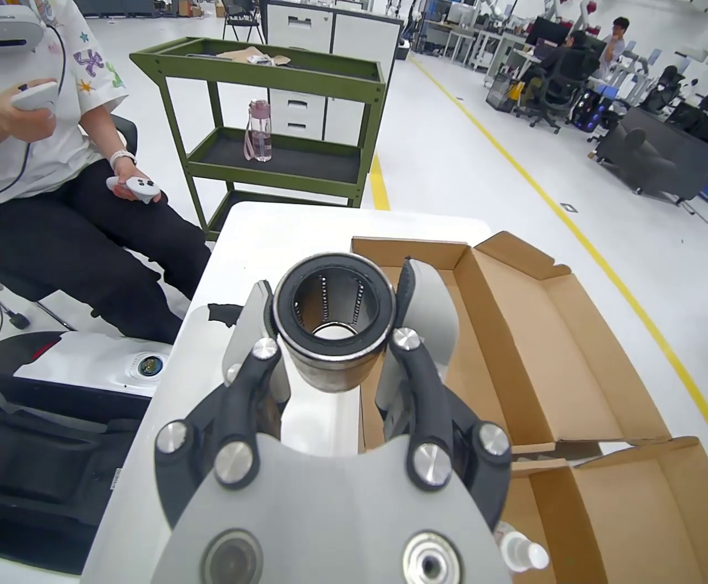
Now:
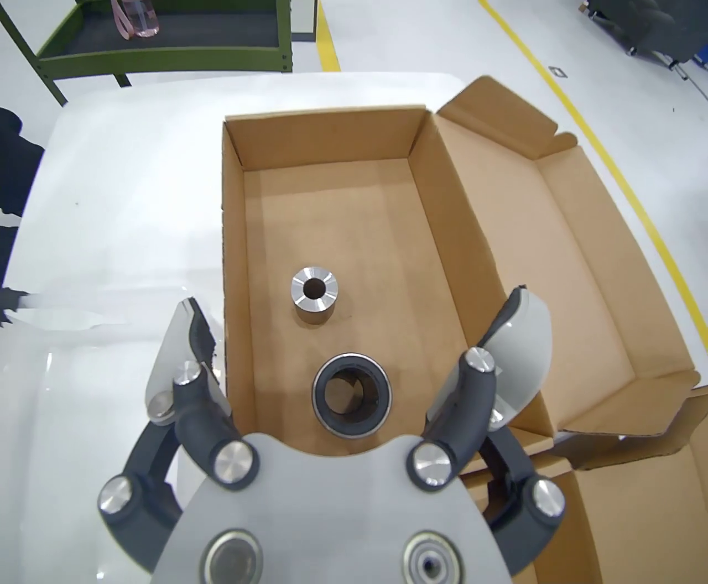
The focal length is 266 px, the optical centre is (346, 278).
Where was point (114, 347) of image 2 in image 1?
hidden
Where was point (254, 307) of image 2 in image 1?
hidden
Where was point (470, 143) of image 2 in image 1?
[495, 266]
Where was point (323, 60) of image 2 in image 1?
[373, 187]
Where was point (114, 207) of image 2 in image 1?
[267, 275]
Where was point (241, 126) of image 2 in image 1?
[360, 242]
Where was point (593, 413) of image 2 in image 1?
[582, 441]
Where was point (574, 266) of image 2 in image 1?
[571, 354]
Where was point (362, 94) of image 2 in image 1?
[423, 228]
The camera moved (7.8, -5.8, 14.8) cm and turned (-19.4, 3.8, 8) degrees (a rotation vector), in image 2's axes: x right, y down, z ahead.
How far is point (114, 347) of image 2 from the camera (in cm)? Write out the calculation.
Match in image 1: hidden, so can't triangulate
Estimated depth ≈ 23.0 cm
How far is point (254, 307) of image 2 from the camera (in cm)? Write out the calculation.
Match in image 1: hidden, so can't triangulate
Estimated depth ≈ 24.8 cm
